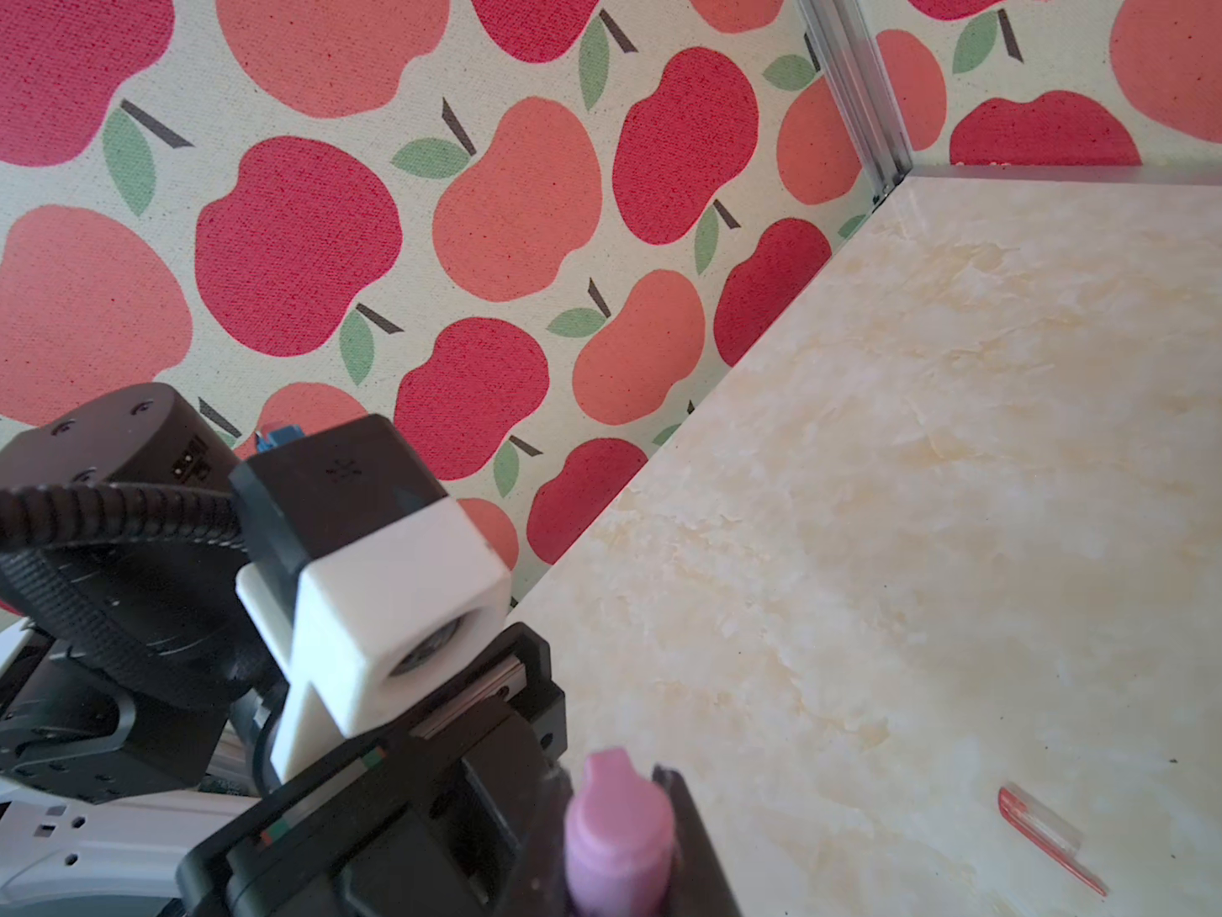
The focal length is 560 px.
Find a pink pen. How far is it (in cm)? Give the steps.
Position in the image: (617, 818)
Edges: (566, 878), (668, 878)
Apparent span = 668 - 566 = 102 px
Real span: about 1.2 cm
Depth = focal length * real span / apparent span = 560 * 1.2 / 102 = 6.6 cm
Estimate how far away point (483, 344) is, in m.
0.599
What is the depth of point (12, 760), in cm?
19.2
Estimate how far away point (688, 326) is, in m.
0.685
